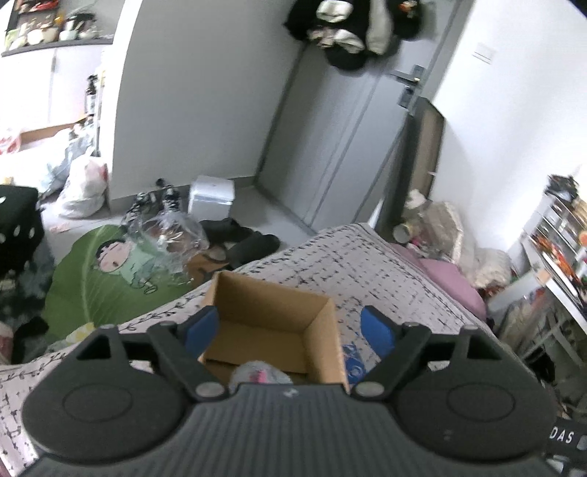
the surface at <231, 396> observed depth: 57 millimetres
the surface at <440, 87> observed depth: 871 millimetres
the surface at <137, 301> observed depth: 815 millimetres
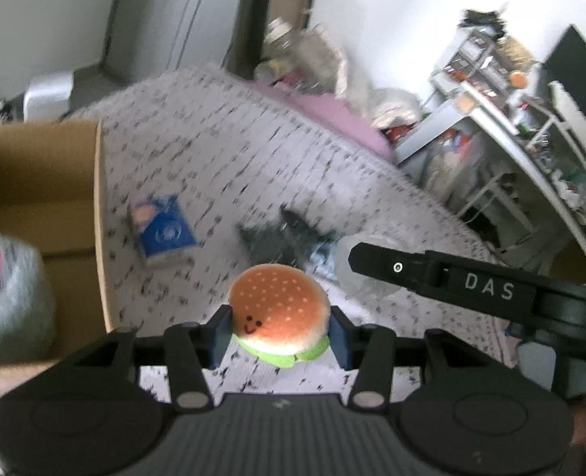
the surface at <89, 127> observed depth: 199 millimetres
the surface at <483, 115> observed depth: 474 millimetres
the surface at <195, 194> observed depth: 332 millimetres
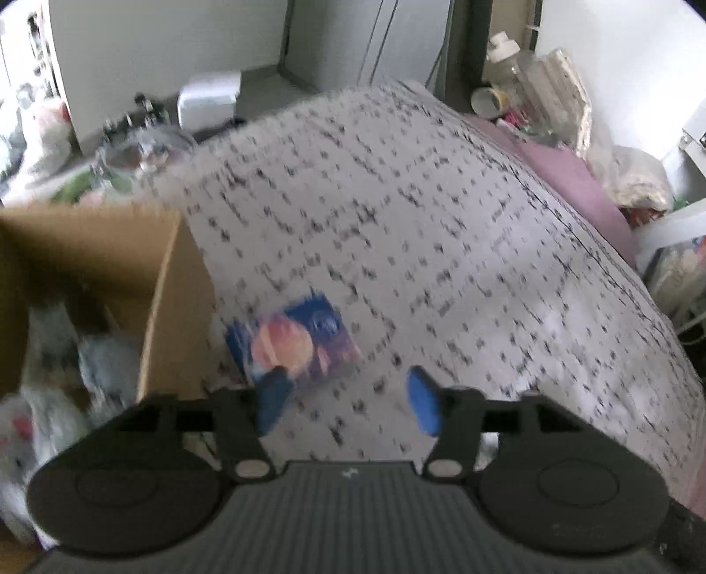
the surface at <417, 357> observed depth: 231 millimetres
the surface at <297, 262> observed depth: 245 millimetres
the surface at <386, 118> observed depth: 349 millimetres
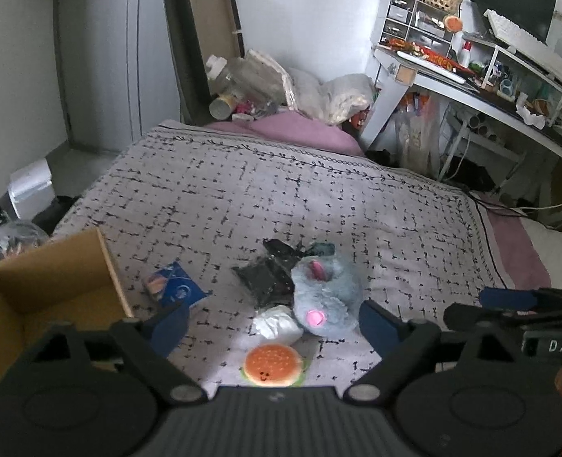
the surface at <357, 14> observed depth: 799 millimetres
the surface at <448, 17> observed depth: 609 millimetres
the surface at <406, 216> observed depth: 511 millimetres
